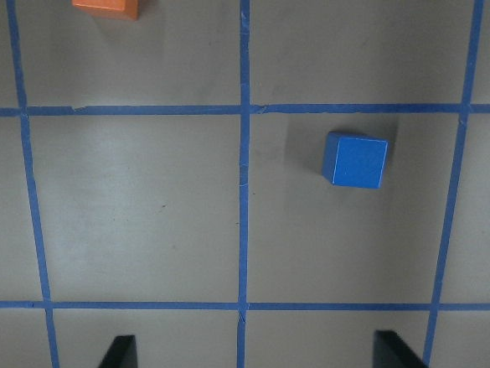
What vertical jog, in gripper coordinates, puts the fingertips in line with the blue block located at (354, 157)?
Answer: Up 7.6 cm.
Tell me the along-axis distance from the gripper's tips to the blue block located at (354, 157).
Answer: Approx. 23.7 cm.
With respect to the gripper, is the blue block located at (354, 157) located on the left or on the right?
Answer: Right.
